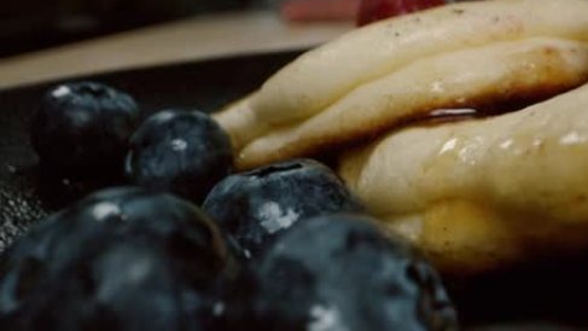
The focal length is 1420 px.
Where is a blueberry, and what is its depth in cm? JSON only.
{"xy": [275, 201], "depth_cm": 16.2}
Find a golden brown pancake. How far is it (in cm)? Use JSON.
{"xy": [418, 75], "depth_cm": 17.9}
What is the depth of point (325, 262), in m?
0.130
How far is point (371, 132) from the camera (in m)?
0.180
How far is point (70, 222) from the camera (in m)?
0.134
